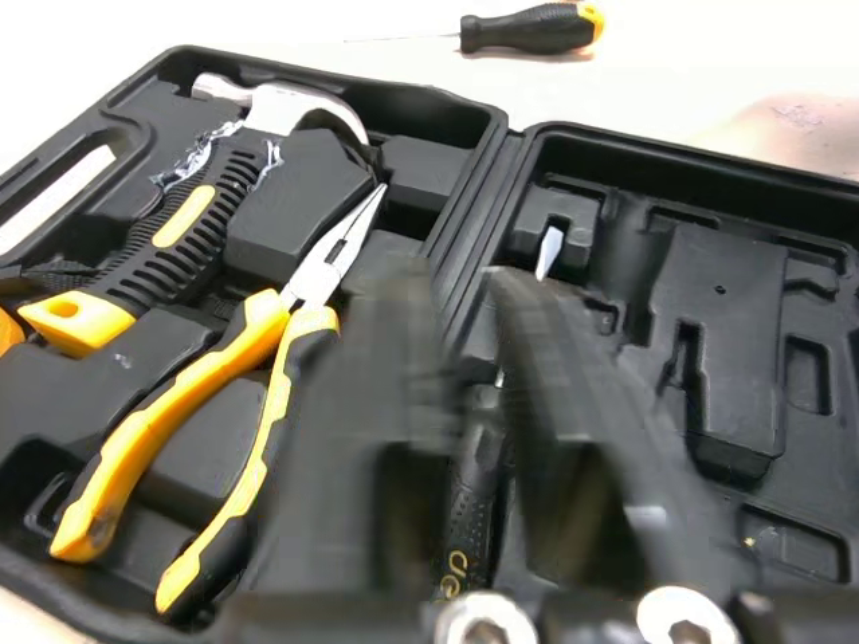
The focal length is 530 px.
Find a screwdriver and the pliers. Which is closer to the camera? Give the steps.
Screwdriver: at (553, 27), depth ≈ 34.2 cm
Pliers: at (263, 322), depth ≈ 16.6 cm
Depths: 16.6 < 34.2
Closer to the camera: pliers
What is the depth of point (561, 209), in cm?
20.9
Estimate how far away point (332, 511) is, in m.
0.06
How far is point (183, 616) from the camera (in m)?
0.12
